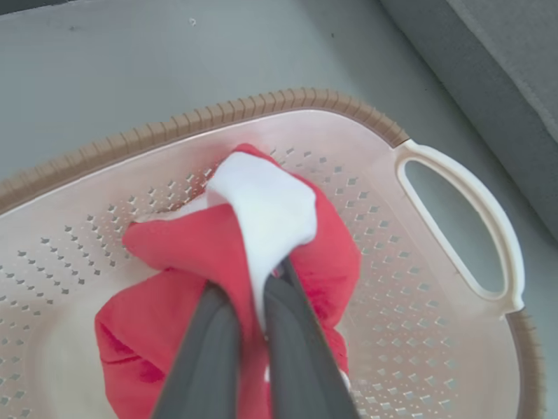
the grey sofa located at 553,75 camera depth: 11.9 inches.
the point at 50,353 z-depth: 9.3 inches.
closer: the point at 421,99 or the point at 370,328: The point at 370,328.
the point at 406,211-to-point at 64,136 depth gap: 2.9 inches.
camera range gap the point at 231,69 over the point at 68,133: 3.5 inches.
